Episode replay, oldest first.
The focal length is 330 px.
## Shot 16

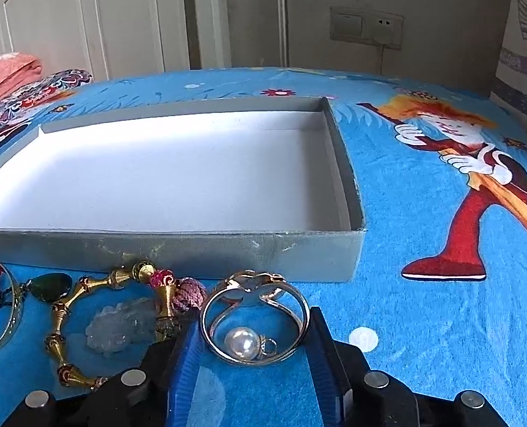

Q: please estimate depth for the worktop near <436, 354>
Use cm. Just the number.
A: 11.3
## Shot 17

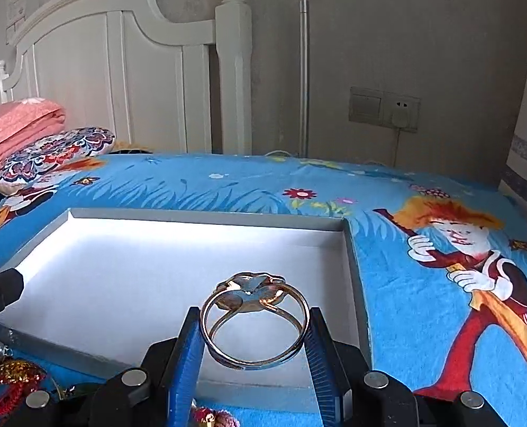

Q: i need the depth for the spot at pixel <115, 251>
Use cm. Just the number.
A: 28.4
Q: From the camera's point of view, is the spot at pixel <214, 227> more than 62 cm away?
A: no
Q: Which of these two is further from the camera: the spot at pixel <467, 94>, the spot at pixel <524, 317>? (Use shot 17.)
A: spot at pixel <467, 94>
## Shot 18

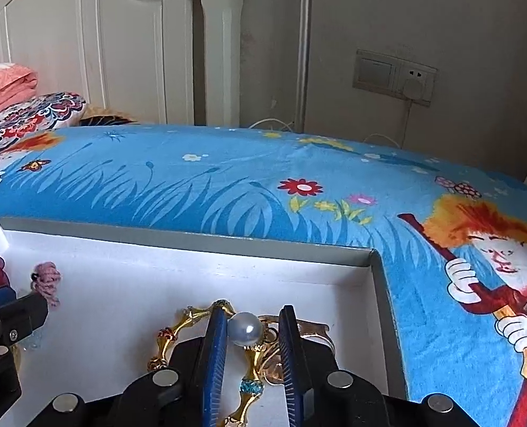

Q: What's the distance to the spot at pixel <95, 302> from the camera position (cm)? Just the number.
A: 17.5
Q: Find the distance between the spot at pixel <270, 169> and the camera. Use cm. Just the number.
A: 33.9
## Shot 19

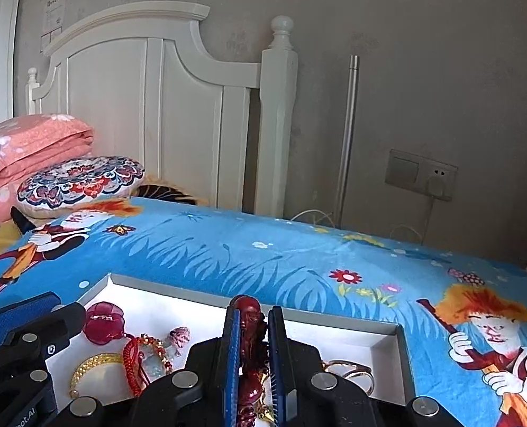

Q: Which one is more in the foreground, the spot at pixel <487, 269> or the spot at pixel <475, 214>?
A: spot at pixel <487, 269>
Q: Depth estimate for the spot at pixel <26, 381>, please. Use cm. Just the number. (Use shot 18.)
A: 12.6
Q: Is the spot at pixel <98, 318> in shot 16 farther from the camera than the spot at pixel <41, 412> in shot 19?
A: yes
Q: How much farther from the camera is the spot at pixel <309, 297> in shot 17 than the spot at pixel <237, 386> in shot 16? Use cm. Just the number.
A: 12.8
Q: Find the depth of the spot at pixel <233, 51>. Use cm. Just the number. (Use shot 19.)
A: 86.5
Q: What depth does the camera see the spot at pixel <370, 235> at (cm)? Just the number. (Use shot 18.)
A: 25.3
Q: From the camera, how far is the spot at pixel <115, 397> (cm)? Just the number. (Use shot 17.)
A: 5.8
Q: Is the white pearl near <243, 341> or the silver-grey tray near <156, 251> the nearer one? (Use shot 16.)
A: white pearl
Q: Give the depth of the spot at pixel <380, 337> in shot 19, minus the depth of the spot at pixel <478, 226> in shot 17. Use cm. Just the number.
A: -7.9
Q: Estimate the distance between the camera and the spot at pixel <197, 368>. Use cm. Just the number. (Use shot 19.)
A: 8.3
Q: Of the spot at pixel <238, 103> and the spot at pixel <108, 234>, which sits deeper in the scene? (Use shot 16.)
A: spot at pixel <238, 103>
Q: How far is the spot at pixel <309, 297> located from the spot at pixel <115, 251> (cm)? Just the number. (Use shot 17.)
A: 18.1
